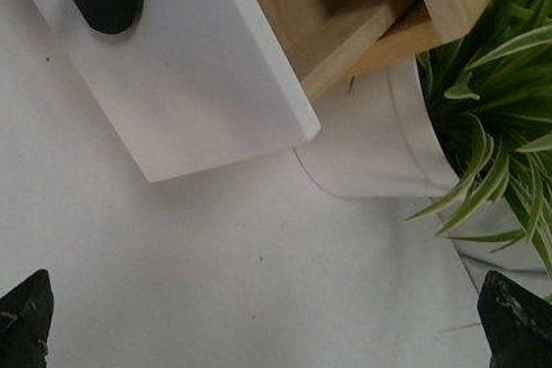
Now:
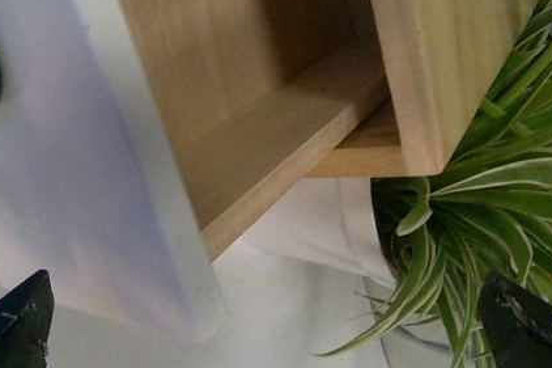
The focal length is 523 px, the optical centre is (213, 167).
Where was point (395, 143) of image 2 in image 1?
[426, 19]
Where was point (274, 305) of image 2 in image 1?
[359, 248]
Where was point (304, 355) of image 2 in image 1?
[397, 293]
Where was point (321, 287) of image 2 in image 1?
[401, 229]
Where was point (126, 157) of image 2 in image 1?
[235, 16]
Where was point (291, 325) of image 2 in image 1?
[379, 266]
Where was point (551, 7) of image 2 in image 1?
out of view
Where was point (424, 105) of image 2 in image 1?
out of view
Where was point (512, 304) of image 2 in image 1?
on the gripper
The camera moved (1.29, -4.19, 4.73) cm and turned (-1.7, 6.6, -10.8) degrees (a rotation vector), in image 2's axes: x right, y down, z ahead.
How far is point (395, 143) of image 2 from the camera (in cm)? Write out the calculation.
In image 1: (426, 19)
Lens distortion: small
Without the rotation = (426, 19) rotated by (1.7, -6.6, 10.8) degrees = (384, 44)
Shift in y = 44 - 143 = -99 px
Pixels from centre = 44 - 167 = -123 px
Depth = (focal length · move down - pixels from centre · move ahead) / shift = (523 · (-4.19) - (-123) · 4.73) / (-99) = (-2191.37 - (-581.79)) / (-99) = -1609.58 / (-99) = 16.3 cm
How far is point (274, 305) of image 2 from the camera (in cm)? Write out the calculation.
In image 1: (359, 248)
Lens distortion: small
Without the rotation = (359, 248) rotated by (1.7, -6.6, 10.8) degrees = (280, 250)
Shift in y = 250 - 305 = -55 px
Pixels from centre = 250 - 167 = 83 px
Depth = (focal length · move down - pixels from centre · move ahead) / shift = (523 · (-4.19) - 83 · 4.73) / (-55) = (-2191.37 - 392.59) / (-55) = -2583.96 / (-55) = 47.0 cm
